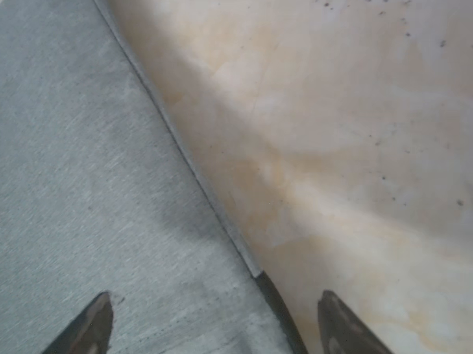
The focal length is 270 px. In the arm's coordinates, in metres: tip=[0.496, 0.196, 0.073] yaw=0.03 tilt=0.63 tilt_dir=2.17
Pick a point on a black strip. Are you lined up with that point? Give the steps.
Black strip: at (276, 307)
Spot straight below the gripper: (237, 268)
Error right in the picture ≈ 0.017 m
Error up in the picture ≈ -0.014 m
Picture right, in the arm's axes = (cos(yaw), sin(yaw)) = (cos(0.03), sin(0.03)) = (1.000, 0.030)
Picture up, in the arm's axes = (-sin(yaw), cos(yaw)) = (-0.030, 1.000)
Move = error right × picture right + error up × picture up = 0.017 × (1.000, 0.030) + (-0.014) × (-0.030, 1.000) = (0.017, -0.013) m
Goal = tip + move = (0.496, 0.196) + (0.017, -0.013) = (0.513, 0.183) m
Length of the move = √(0.017² + (-0.013)²) = 0.021 m
Lined up (within 0.02 m)? 0.021 ≥ 0.02, so no
